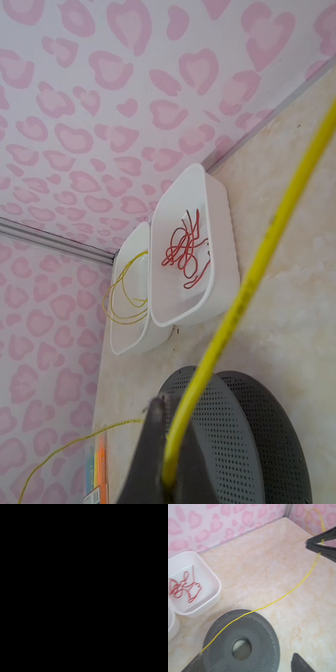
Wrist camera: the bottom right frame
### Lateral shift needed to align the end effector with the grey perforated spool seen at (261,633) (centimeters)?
Something like 4.2 centimeters right.

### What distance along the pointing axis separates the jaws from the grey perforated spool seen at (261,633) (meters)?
Close to 0.177 meters.

